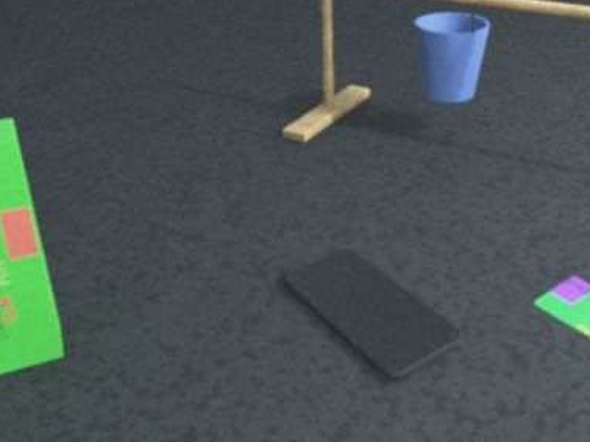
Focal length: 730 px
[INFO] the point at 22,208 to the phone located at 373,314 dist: 10 inches
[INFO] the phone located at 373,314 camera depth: 22 inches
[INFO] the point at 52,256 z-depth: 26 inches
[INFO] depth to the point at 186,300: 23 inches
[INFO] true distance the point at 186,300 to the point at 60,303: 4 inches
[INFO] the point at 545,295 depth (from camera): 22 inches
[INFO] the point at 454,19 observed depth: 32 inches
